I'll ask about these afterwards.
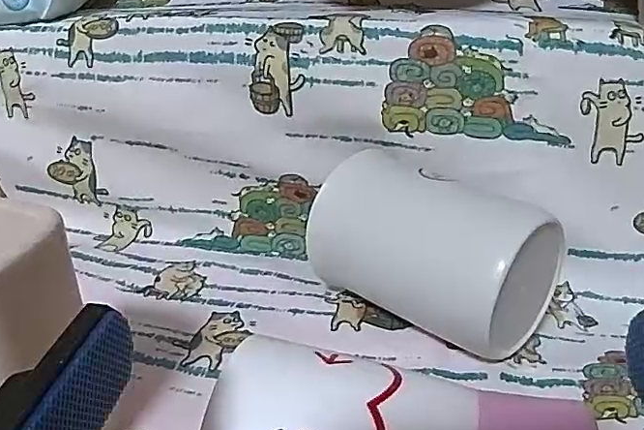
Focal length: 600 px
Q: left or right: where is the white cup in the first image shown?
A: right
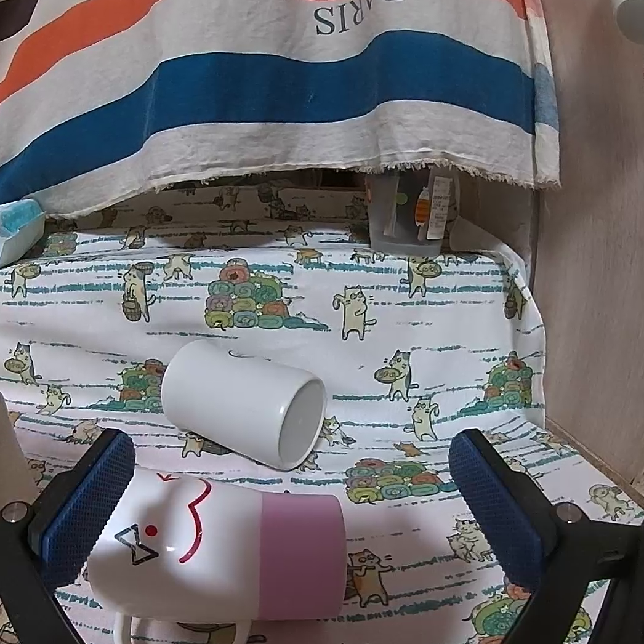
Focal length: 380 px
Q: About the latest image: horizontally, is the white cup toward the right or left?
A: left
